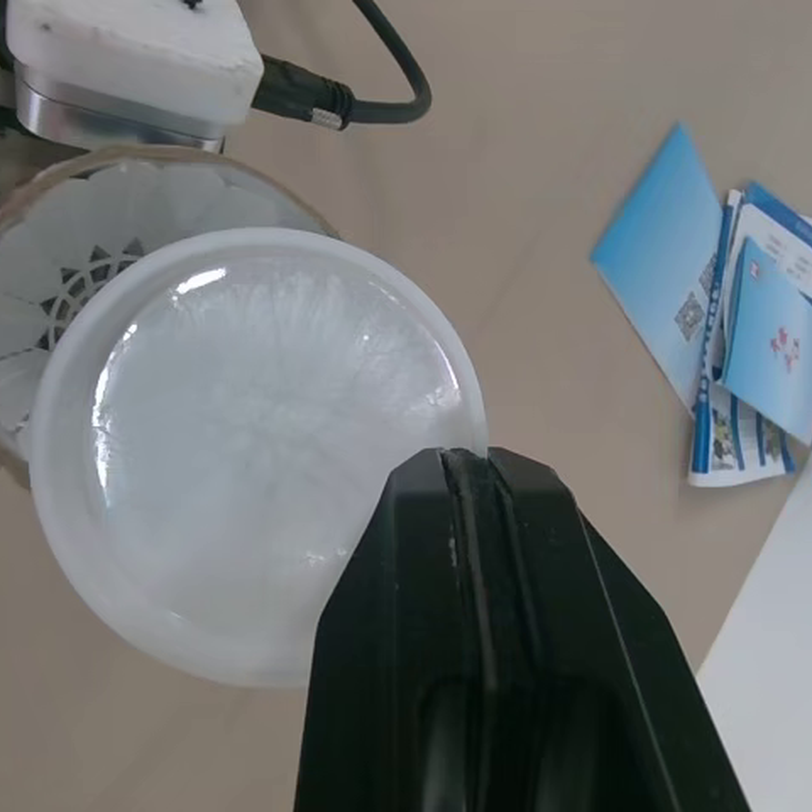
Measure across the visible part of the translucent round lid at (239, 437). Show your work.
Real size ≈ 7.0 cm
Edges: (100, 617), (378, 259)
Apparent size = √((378 - 100)² + (617 - 259)²) = 453 px
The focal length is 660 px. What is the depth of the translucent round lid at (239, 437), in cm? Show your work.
Distance from the camera = focal length · real size / apparent size = 660 · 7.0 / 453 = 10.2 cm
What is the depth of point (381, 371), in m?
0.111
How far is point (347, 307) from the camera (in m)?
0.108
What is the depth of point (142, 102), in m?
0.136
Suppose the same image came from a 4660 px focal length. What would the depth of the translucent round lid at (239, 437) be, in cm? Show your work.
Distance from the camera = focal length · real size / apparent size = 4660 · 7.0 / 453 = 72.0 cm
